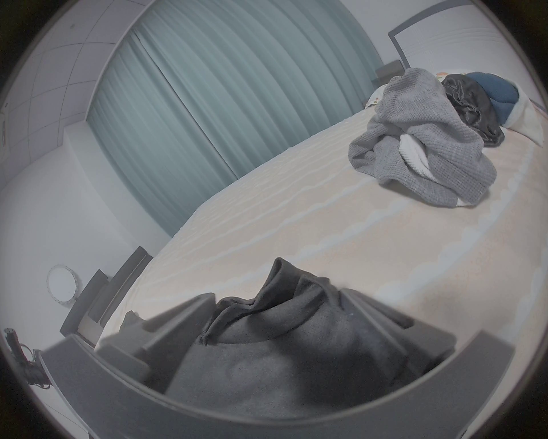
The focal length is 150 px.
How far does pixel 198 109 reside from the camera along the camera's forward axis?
104.6 cm

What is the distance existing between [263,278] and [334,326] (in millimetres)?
99

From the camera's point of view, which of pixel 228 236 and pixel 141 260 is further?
pixel 141 260

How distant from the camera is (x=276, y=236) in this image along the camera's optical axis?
214 millimetres

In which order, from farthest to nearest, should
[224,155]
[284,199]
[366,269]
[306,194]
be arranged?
[224,155] > [284,199] > [306,194] > [366,269]

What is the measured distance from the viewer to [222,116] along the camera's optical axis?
1.08 m

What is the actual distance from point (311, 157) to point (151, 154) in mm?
1846

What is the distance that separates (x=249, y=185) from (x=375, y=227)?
557mm

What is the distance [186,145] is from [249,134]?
66.0cm

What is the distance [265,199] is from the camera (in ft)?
1.21

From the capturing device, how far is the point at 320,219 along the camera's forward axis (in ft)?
0.61

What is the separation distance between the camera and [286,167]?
1.702 feet

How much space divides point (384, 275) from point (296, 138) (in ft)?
4.19

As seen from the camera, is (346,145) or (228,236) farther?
(346,145)

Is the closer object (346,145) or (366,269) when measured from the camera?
(366,269)

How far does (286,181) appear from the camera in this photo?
0.38 meters

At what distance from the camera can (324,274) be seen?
12.4cm

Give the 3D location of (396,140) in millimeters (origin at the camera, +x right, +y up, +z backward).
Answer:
(164, 107, -147)

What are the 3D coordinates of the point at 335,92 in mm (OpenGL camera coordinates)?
(489, 1001, -882)

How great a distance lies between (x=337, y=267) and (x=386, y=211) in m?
0.08

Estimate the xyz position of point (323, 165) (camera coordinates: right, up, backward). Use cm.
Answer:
(12.0, 13.0, -32.8)

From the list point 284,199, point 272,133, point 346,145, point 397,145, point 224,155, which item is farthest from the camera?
point 224,155

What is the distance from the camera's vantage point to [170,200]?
1.67m
